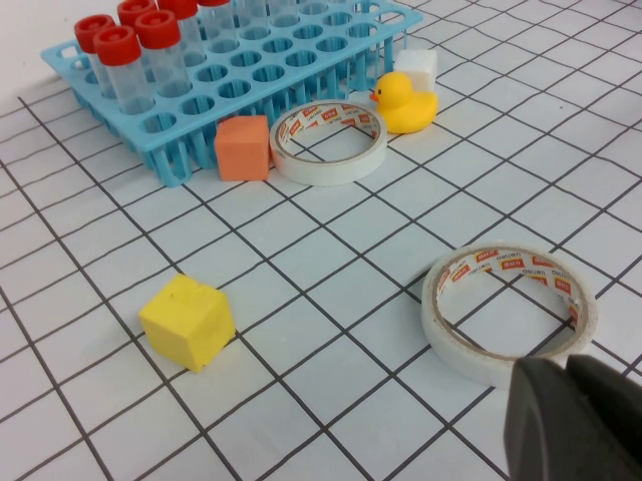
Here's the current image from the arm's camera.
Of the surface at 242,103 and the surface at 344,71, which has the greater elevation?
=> the surface at 242,103
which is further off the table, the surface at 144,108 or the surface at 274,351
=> the surface at 144,108
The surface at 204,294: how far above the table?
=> approx. 3.4 centimetres
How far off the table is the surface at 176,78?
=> approx. 6.0 centimetres
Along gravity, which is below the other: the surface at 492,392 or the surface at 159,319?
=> the surface at 492,392
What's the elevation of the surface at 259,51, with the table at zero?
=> approx. 4.9 centimetres
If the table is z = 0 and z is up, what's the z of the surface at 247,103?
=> approx. 4.6 centimetres
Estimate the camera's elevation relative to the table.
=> approx. 27.9 centimetres
